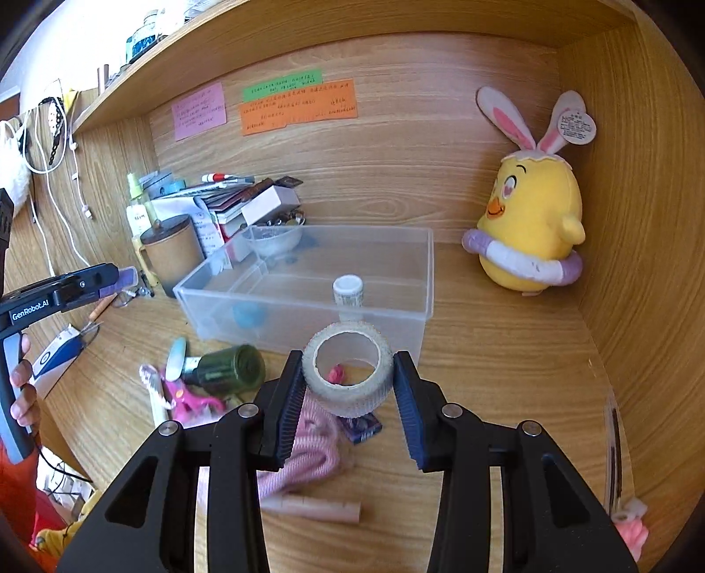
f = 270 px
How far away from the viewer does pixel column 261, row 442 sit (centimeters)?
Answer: 6
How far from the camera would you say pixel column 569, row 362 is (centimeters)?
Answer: 20
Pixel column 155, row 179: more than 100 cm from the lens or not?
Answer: no
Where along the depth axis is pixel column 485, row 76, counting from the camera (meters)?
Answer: 0.26
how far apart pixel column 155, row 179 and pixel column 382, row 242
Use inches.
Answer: 18
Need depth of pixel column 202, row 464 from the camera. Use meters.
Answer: 0.06
